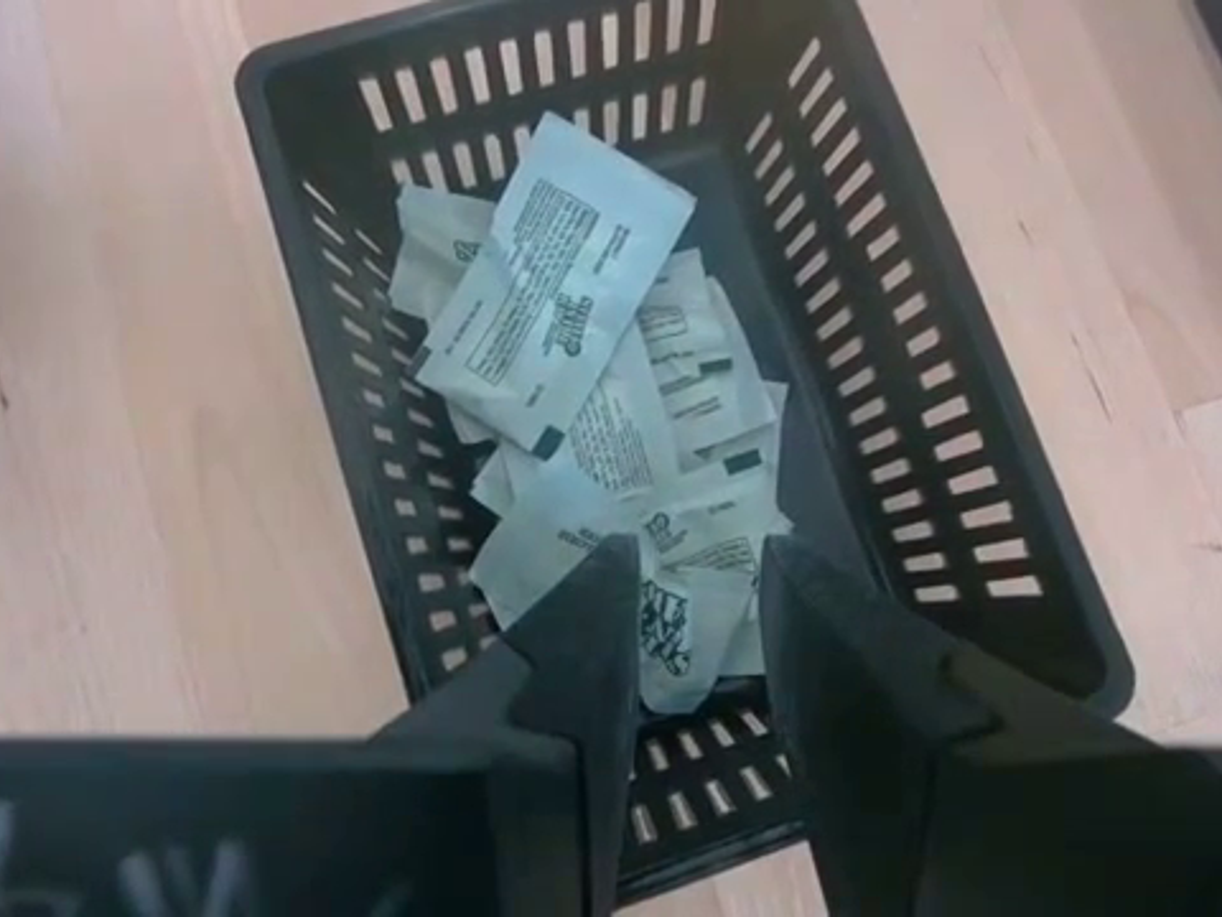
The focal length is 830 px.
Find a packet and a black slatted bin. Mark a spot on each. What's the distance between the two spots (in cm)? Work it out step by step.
Packet: pixel (528, 329), depth: about 17.3 cm
Black slatted bin: pixel (737, 90), depth: about 18.5 cm
Difference across the image: about 7.2 cm
Depth difference = 18.5 - 17.3 = 1.2 cm
Straight-line distance = sqrt(difference across the image^2 + depth difference^2) = sqrt(7.2^2 + 1.2^2) = 7.3 cm
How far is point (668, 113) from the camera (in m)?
0.191
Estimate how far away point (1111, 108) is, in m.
0.212
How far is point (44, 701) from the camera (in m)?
0.177
